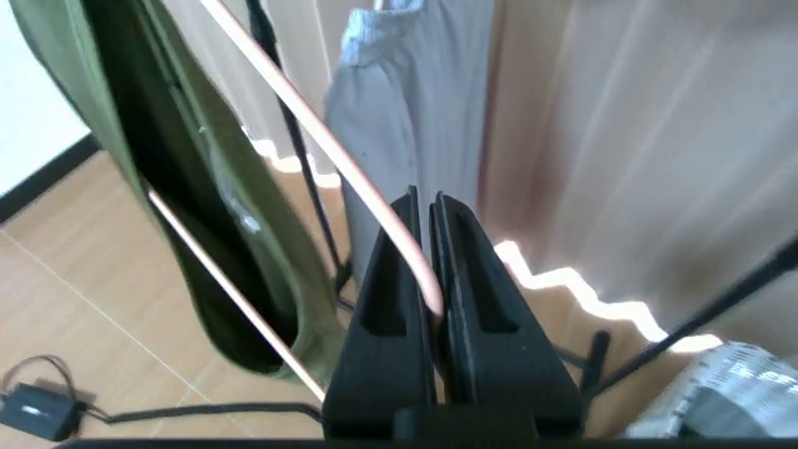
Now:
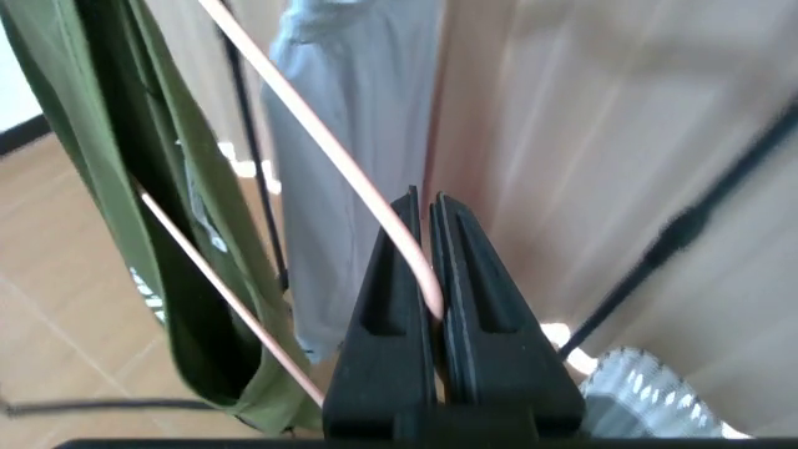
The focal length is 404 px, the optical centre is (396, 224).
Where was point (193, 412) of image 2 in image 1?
[272, 414]
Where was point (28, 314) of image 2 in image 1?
[109, 330]
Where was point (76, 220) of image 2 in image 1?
[137, 235]
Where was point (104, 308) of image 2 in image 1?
[175, 319]
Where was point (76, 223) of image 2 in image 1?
[137, 238]
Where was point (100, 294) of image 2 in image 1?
[169, 306]
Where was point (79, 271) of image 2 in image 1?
[147, 284]
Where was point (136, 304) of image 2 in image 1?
hidden
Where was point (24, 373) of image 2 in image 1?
[115, 385]
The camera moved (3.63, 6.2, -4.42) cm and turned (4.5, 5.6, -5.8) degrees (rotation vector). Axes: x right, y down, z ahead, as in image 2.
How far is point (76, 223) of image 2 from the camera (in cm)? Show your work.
In image 1: (137, 238)
Lens distortion: small
With the camera's turn undone = (137, 238) rotated by (-4.5, -5.6, 5.8) degrees = (75, 242)
Shift in y = 242 - 223 = 19 px
Pixels from centre = 242 - 224 = 18 px
Depth = (focal length · move down - pixels from centre · move ahead) / shift = (404 · 6.2 - 18 · (-4.42)) / 19 = (2504.8 - (-79.56)) / 19 = 2584.36 / 19 = 136.0 cm
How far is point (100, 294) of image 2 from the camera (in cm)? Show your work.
In image 1: (169, 306)
Lens distortion: small
With the camera's turn undone = (169, 306) rotated by (-4.5, -5.6, 5.8) degrees = (99, 318)
Shift in y = 318 - 294 = 24 px
Pixels from centre = 318 - 224 = 94 px
Depth = (focal length · move down - pixels from centre · move ahead) / shift = (404 · 6.2 - 94 · (-4.42)) / 24 = (2504.8 - (-415.48)) / 24 = 2920.28 / 24 = 121.7 cm
